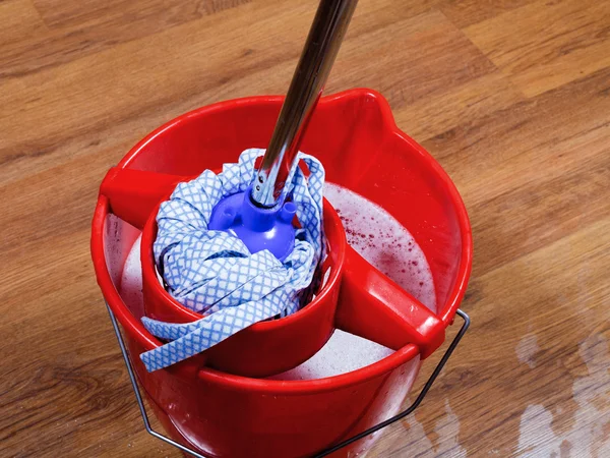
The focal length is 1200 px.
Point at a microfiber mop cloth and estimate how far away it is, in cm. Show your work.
Pixel: (230, 261)
Edges: (146, 368), (311, 157)
Size in pixels = sqrt((311 - 146)^2 + (368 - 157)^2) = 268 px
Physical size: about 20.4 cm
Distance = focal length * physical size / size in pixels = 1200 * 20.4 / 268 = 91.3 cm
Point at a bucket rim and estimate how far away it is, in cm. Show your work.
Pixel: (286, 385)
Edges: (97, 275), (472, 241)
Size in pixels = sqrt((472 - 97)^2 + (275 - 241)^2) = 377 px
Physical size: about 28.7 cm
Distance = focal length * physical size / size in pixels = 1200 * 28.7 / 377 = 91.4 cm
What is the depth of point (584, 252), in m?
1.320
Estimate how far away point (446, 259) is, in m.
1.049
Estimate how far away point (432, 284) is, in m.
1.092
